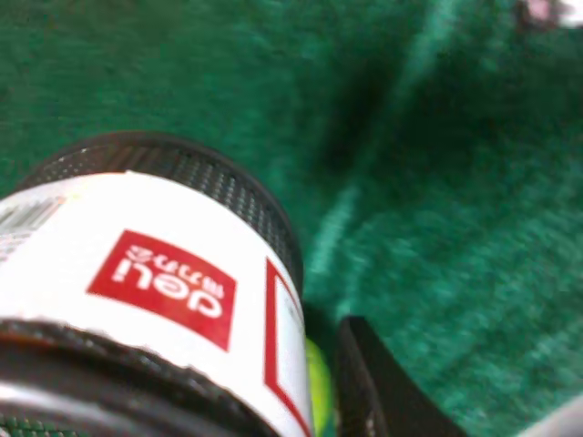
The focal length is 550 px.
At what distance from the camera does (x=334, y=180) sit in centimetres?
31.9

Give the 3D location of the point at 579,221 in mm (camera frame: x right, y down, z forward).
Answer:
(170, 4, 329)

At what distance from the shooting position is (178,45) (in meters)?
0.299

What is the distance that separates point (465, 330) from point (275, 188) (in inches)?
5.86

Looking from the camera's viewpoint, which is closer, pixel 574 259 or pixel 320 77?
pixel 320 77

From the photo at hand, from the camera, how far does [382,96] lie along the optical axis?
12.08 inches

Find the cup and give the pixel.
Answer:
(165, 283)

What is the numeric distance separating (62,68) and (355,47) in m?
0.158

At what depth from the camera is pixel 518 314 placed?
0.344 meters

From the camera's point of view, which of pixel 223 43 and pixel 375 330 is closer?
pixel 223 43

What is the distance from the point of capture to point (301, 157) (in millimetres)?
315

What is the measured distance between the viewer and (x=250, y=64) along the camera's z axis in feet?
0.990

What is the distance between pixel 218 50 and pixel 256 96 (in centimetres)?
3.1

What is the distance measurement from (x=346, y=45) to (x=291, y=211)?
0.097 metres

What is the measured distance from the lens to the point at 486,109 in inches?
12.21

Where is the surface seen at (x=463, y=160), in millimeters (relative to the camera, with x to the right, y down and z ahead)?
(98, -31, 317)

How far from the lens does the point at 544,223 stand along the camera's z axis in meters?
0.328
